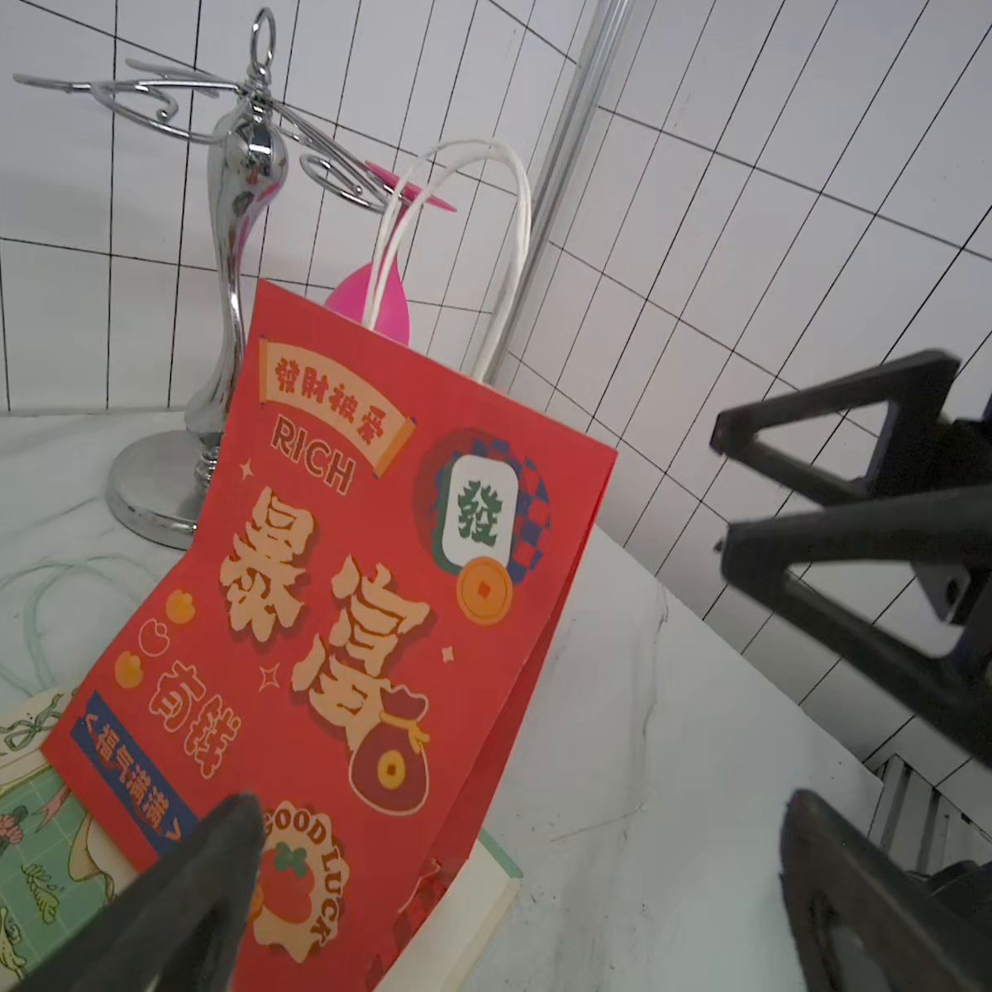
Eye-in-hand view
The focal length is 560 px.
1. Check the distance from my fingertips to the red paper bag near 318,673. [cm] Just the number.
17.7
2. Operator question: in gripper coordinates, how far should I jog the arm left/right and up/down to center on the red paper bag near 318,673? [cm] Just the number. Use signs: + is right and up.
-8.1, -9.1
